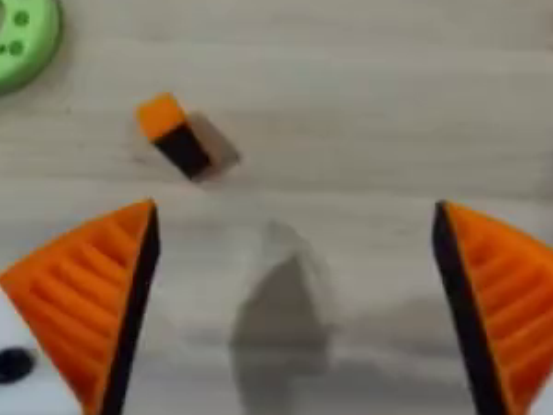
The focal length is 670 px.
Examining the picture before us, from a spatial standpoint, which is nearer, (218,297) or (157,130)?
(157,130)

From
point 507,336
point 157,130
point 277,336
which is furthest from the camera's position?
point 277,336

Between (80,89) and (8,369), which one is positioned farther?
(80,89)

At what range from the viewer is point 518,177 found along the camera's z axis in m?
0.38

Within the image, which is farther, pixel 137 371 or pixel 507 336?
pixel 137 371

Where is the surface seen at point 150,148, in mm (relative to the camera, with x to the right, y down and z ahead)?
(-75, -35, 401)

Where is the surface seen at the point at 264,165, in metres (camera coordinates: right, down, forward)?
(-0.007, -0.025, 0.393)

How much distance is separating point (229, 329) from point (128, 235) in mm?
198

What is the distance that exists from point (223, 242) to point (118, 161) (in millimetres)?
80

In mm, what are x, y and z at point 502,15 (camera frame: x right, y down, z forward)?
(136, -116, 398)

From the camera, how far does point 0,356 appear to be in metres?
0.16

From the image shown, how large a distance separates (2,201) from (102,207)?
60 mm

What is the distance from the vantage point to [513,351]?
152 mm

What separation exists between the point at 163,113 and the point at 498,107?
7.63 inches

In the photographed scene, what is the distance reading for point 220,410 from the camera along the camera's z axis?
14.60 inches

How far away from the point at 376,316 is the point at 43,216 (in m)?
0.20

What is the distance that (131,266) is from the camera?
18.4 centimetres

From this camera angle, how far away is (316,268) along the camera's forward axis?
1.248 ft

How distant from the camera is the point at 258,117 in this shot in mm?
399

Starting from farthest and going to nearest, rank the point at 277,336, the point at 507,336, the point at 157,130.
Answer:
the point at 277,336, the point at 157,130, the point at 507,336

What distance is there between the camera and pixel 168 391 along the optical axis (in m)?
0.38

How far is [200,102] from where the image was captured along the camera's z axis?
40.3cm

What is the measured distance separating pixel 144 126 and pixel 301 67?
11.6 centimetres
